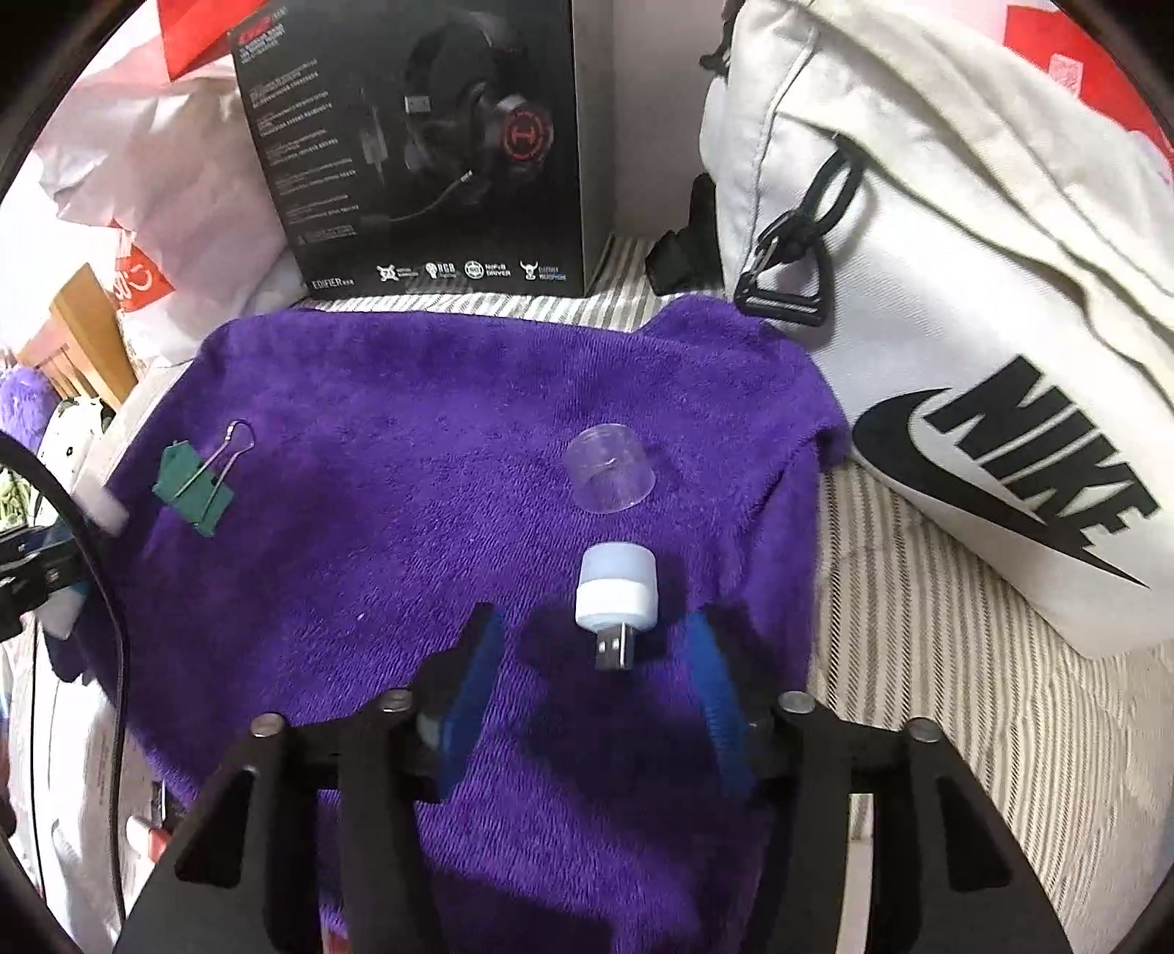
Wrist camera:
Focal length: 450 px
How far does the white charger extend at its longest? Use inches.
Somewhere around 1.4 in.

